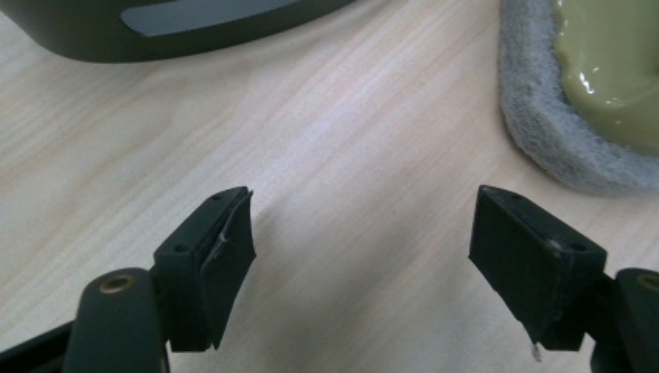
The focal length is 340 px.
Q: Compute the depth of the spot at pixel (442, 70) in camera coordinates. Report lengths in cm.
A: 13.7 cm
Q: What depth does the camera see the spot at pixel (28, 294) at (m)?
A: 0.110 m
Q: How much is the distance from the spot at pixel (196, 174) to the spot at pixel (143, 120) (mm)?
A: 29 mm
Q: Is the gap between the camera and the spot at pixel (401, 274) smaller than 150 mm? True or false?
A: true
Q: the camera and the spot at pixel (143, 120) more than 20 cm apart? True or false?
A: false
